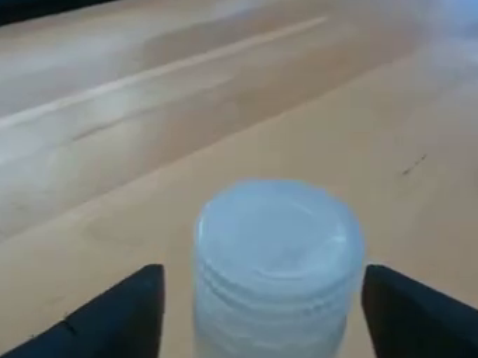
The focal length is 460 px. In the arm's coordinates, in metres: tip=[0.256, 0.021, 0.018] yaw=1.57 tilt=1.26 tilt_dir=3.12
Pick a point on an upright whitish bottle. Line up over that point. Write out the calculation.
Upright whitish bottle: pixel (272, 312)
Where the gripper would land: (259, 291)
Offset right in the image ≈ -0.002 m
Offset up in the image ≈ -0.020 m
Image right, in the arm's axes = (cos(yaw), sin(yaw)) = (cos(1.57), sin(1.57)) = (0.001, 1.000)
Image up, in the arm's axes = (-sin(yaw), cos(yaw)) = (-1.000, 0.001)
Move = offset right * image right + offset up * image up = -0.002 * (0.001, 1.000) + (-0.020) * (-1.000, 0.001) = (0.020, -0.002) m
New position = tip + move = (0.256, 0.021) + (0.020, -0.002) = (0.276, 0.019) m
Length of the move = sqrt(0.020^2 + (-0.002)^2) = 0.02010 m
Lined up before the move (within 0.02 m)? 0.02010 >= 0.02, so no
